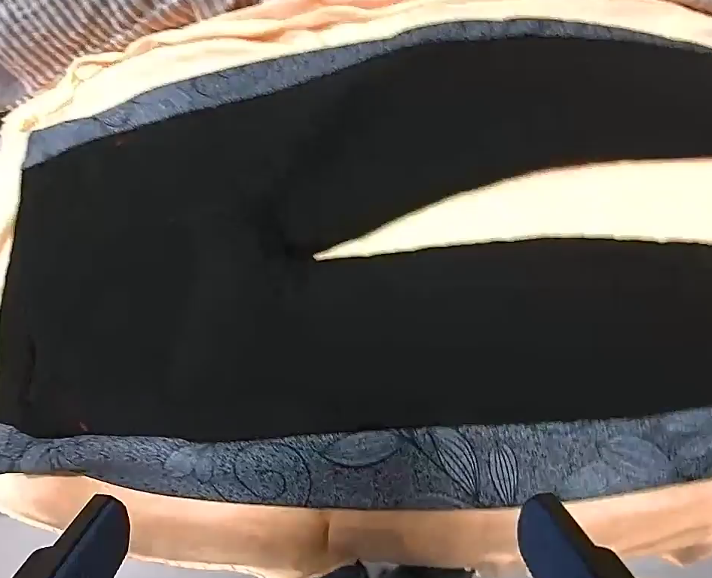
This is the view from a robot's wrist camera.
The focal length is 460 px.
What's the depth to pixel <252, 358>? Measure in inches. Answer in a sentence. Along the camera's viewing axis, pixel <252, 358> is 11.9 in out.
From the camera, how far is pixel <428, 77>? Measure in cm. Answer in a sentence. Pixel <428, 77> is at a depth of 35.2 cm.
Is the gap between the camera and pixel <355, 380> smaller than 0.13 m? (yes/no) No.
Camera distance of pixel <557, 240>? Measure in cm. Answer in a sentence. The distance between the lens and pixel <557, 240> is 30.0 cm.
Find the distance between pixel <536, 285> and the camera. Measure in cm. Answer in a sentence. Measured from the camera, pixel <536, 285> is 29.1 cm away.
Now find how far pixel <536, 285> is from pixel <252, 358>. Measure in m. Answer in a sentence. The 3D distance between pixel <252, 358> and pixel <536, 285> comes to 0.196 m.
